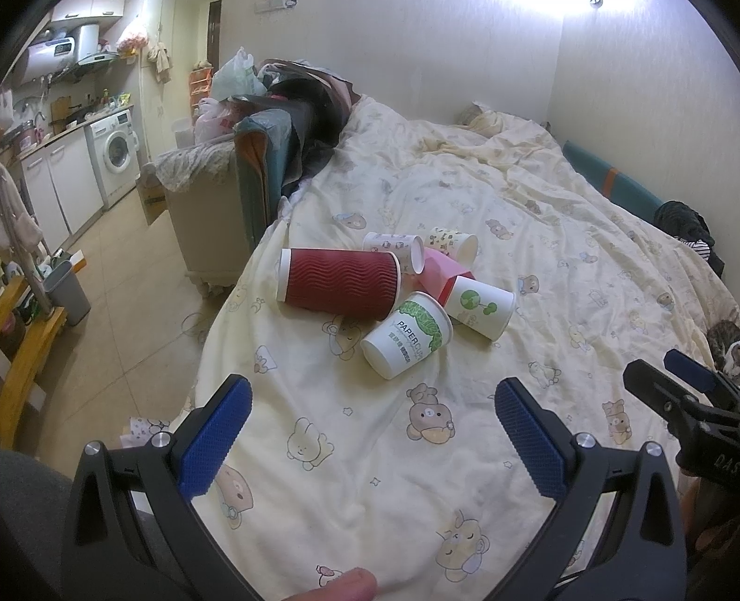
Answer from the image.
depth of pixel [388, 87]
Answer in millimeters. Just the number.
1289
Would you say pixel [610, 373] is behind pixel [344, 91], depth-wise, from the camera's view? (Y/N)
N
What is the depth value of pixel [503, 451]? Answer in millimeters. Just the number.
245
